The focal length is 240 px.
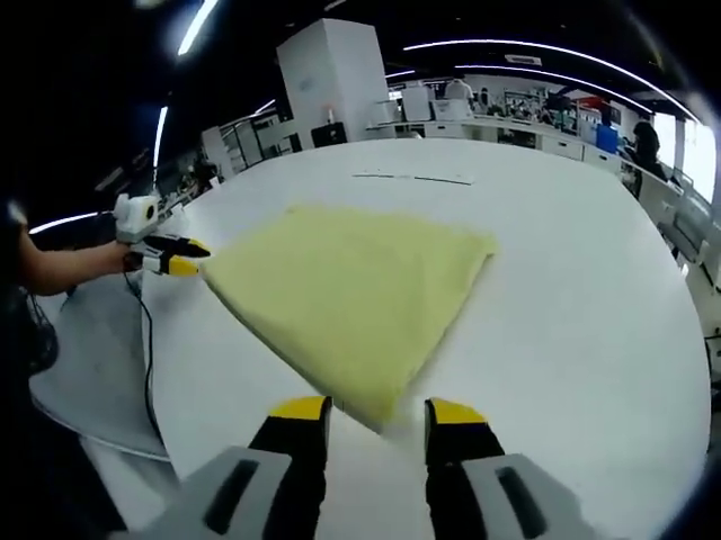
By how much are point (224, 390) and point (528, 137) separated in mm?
5270

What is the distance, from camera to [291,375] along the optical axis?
0.17 meters

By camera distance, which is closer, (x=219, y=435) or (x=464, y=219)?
(x=219, y=435)

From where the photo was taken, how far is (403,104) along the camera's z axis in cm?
190.2

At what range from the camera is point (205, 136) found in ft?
13.09

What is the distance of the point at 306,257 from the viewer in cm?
28.8

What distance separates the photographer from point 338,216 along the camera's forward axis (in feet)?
1.20

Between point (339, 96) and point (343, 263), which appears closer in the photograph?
point (343, 263)

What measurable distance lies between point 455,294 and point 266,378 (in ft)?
0.57

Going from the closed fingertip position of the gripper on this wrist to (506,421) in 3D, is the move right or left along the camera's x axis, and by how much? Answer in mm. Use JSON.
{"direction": "right", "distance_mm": 71}

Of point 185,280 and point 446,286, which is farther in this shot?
point 185,280

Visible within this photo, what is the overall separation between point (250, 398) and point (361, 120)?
3.08 metres

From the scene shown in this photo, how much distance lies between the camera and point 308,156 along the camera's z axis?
3.601 ft

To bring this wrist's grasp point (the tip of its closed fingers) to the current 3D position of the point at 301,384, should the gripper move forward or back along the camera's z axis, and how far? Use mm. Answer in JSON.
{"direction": "forward", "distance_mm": 34}

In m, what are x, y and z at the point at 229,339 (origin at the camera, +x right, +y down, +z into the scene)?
(-0.147, 0.052, 0.207)

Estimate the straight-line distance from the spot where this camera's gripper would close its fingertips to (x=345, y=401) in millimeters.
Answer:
41

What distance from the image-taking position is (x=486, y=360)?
0.491 ft

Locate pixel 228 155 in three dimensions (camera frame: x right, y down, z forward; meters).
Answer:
(-3.814, -3.488, 4.685)

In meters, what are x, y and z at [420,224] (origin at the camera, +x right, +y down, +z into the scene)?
(0.062, -0.083, 0.299)

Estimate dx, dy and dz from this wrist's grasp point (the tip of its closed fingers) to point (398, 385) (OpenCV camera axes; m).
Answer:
(0.005, 0.010, 0.021)

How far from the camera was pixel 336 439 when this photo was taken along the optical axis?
127mm

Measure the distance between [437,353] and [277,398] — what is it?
0.12 meters

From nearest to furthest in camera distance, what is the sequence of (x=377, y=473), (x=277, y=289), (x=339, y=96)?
(x=377, y=473), (x=277, y=289), (x=339, y=96)

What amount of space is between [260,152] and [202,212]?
19.686ft

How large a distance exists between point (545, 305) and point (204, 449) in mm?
312

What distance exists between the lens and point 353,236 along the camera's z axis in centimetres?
30.4

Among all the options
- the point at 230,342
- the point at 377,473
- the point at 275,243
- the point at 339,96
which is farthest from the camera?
the point at 339,96
